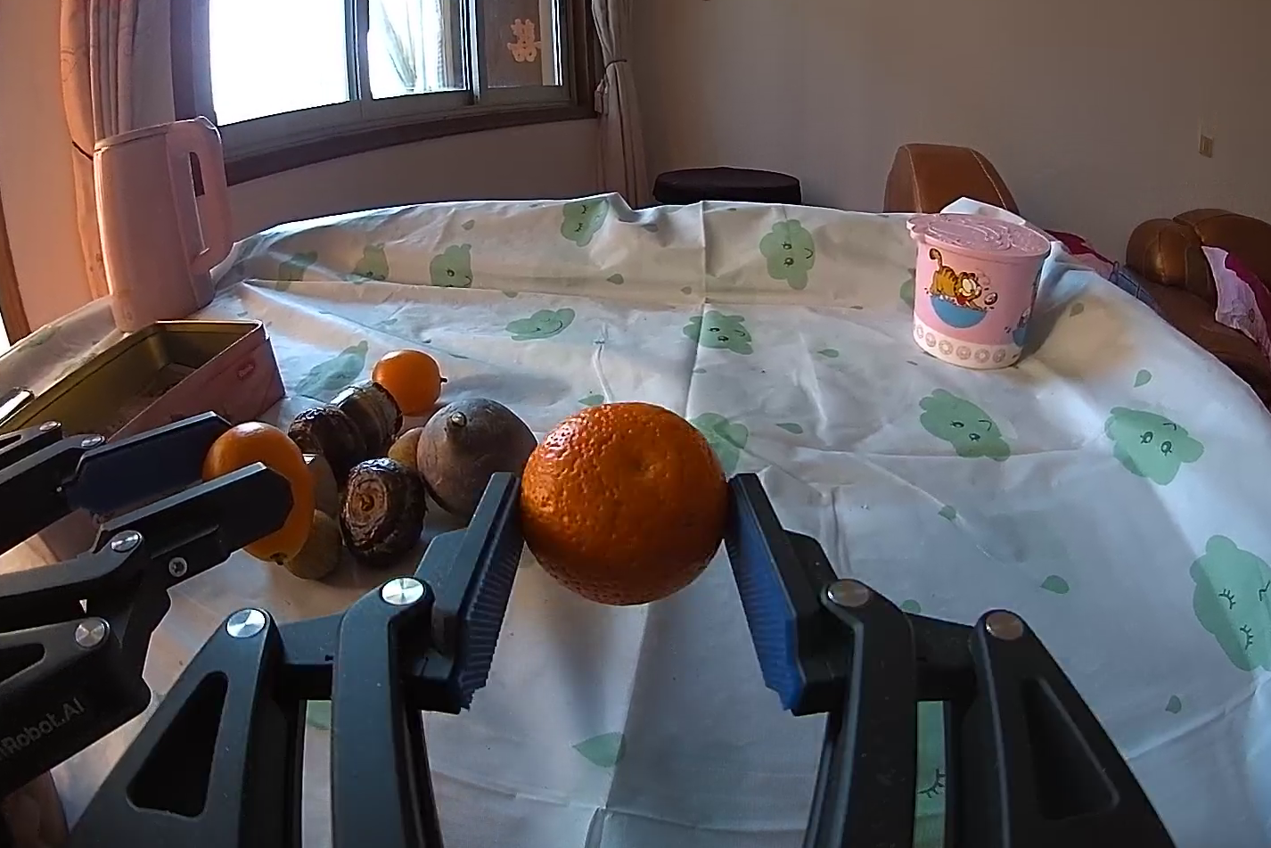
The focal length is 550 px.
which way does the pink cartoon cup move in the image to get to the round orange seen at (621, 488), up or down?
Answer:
Down
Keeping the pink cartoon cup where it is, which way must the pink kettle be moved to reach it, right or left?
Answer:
Right
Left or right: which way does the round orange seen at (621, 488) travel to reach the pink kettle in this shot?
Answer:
Left
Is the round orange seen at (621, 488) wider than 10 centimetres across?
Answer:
No
